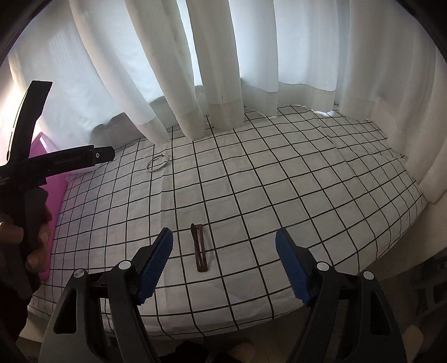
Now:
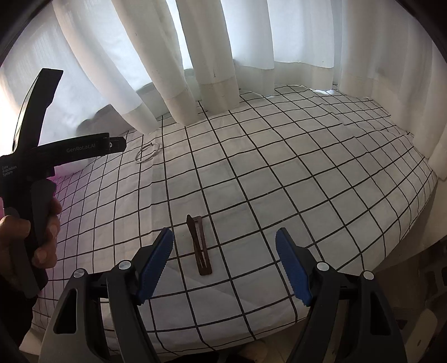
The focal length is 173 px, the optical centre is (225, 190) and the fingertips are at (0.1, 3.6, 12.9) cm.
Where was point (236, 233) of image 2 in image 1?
[229, 241]
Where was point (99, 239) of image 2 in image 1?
[111, 236]
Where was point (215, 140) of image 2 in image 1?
[219, 157]
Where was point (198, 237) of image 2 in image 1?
[199, 241]
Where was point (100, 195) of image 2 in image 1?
[113, 197]
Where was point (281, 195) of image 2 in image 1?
[270, 212]
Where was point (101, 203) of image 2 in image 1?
[114, 204]
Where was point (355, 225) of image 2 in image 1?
[331, 242]
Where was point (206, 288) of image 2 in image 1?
[202, 282]
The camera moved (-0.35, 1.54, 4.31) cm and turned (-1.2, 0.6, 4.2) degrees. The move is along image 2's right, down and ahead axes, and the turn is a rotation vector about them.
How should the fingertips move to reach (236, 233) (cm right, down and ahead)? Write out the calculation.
Same point in image 1: (229, 241)
Lens distortion: small
Without the rotation = (229, 241) rotated by (1.2, -0.6, -4.2) degrees = (231, 237)
Parallax in x = 231 - 236 = -5 px, too small to triangulate
Depth by eye ≈ 18.0 cm
Right of the camera ≈ 1.2 cm
Down from the camera ≈ 4.7 cm
From the fingertips = (right, down, depth) - fingertips = (1.2, 4.7, 18.0) - (0.1, 3.6, 12.9) = (1.1, 1.1, 5.1) cm
If I closed now, would that point be between the fingertips? no
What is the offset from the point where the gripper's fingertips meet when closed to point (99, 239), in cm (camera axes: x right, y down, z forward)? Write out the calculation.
Same point in image 1: (111, 236)
Lens distortion: too large to triangulate
Depth by eye ≈ 19.8 cm
Right of the camera ≈ -18.6 cm
Down from the camera ≈ 7.3 cm
From the fingertips = (right, down, depth) - fingertips = (-18.6, 7.3, 19.8) - (0.1, 3.6, 12.9) = (-18.7, 3.7, 6.9) cm
If I closed now, would that point be between the fingertips? no
